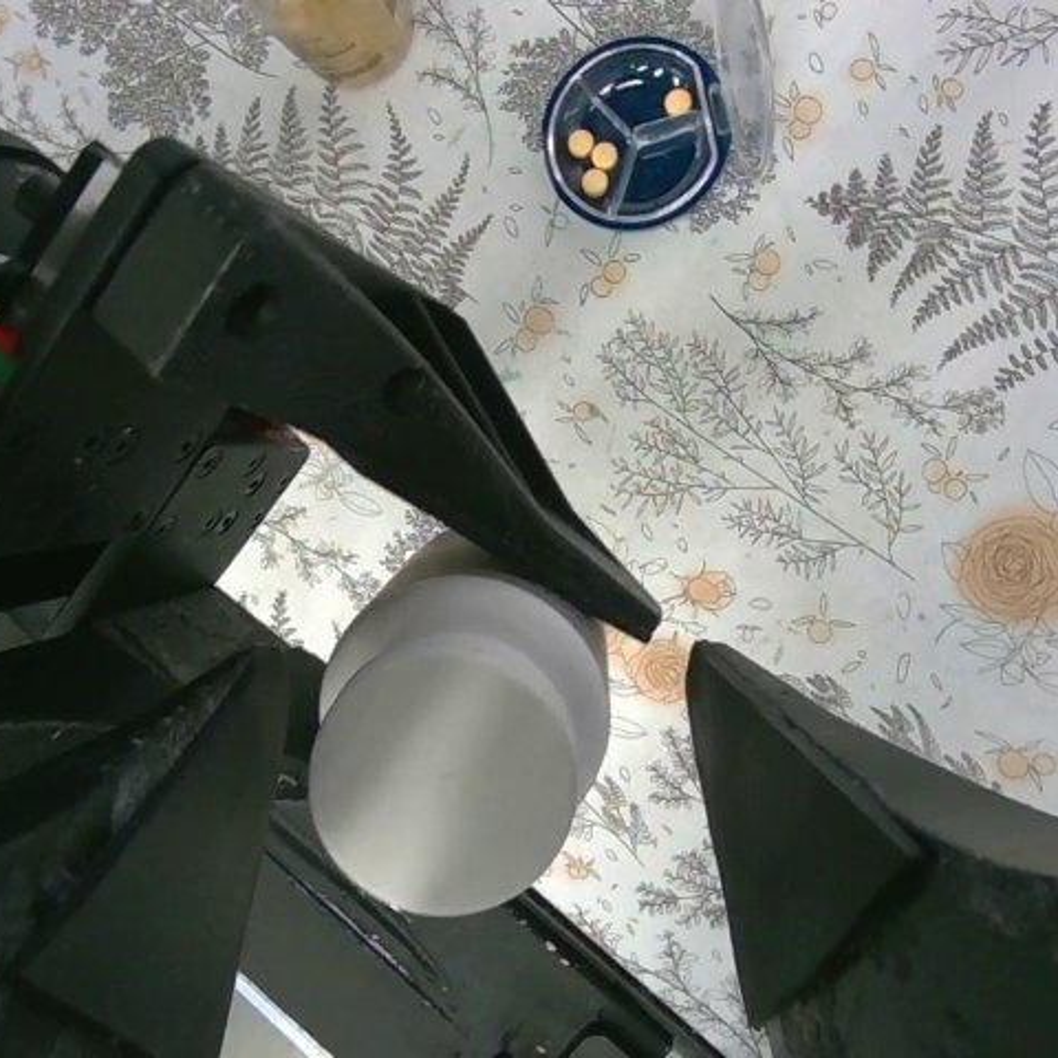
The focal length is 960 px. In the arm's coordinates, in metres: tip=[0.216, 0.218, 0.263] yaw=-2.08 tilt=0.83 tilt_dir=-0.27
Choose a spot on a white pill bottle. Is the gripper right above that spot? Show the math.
White pill bottle: at (463, 695)
Where the gripper would land: (484, 656)
Offset right in the image: about 0.001 m
Offset up in the image: about -0.003 m
Image right, in the arm's axes = (cos(yaw), sin(yaw)) = (cos(-2.08), sin(-2.08)) = (-0.487, -0.873)
Image up, in the arm's axes = (-sin(yaw), cos(yaw)) = (0.873, -0.487)
Move = offset right * image right + offset up * image up = 0.001 * (-0.487, -0.873) + (-0.003) * (0.873, -0.487) = (-0.003, 0.001) m
Goal = tip + move = (0.216, 0.218) + (-0.003, 0.001) = (0.213, 0.219) m
Length of the move = sqrt((-0.003)^2 + 0.001^2) = 0.003 m
Lined up (within 0.02 m)? 0.003 < 0.02, so yes
